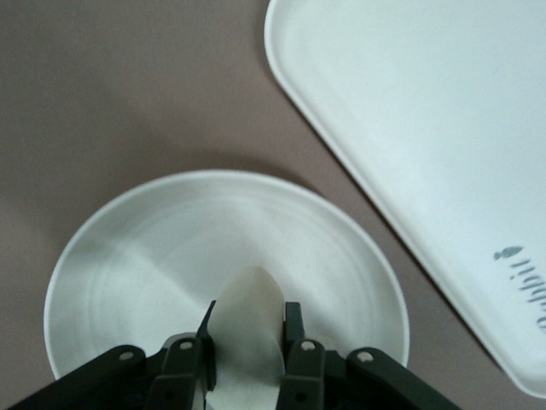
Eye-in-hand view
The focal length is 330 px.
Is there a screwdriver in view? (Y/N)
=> N.
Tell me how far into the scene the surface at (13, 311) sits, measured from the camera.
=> It's roughly 0.199 metres from the lens.
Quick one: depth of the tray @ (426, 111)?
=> Its depth is about 0.164 metres.
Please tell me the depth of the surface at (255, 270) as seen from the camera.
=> 0.162 metres from the camera.
